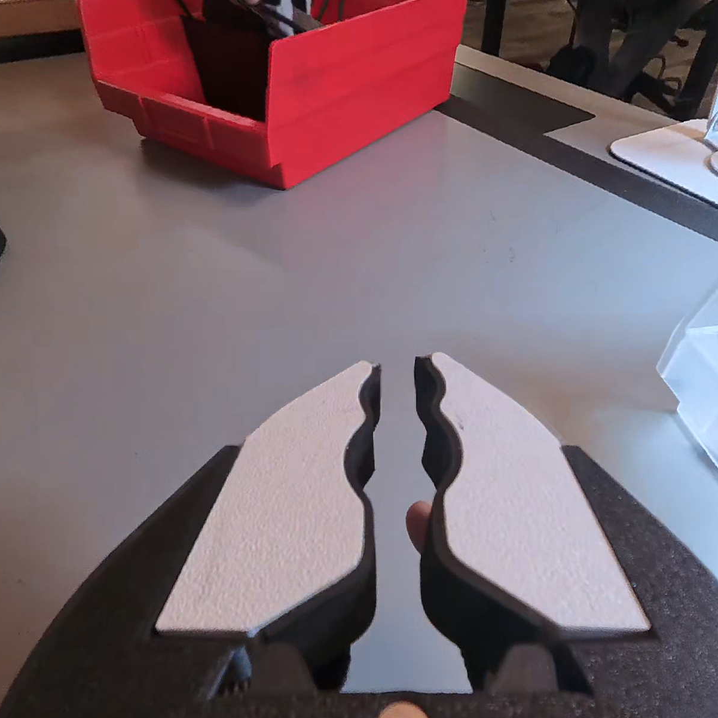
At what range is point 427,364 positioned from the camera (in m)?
0.12

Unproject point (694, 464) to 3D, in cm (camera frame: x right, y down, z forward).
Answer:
(15.8, 5.0, 20.6)

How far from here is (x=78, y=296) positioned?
12.54 inches

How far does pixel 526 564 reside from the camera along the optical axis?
0.220 ft

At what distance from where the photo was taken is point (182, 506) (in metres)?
0.08

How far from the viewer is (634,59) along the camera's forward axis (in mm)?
1924

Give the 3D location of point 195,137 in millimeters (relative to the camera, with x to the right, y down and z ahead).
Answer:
(-126, -174, 419)

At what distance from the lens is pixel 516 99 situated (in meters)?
0.56

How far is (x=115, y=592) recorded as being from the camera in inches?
2.71

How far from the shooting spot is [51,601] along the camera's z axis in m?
0.18

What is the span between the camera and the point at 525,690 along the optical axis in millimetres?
51
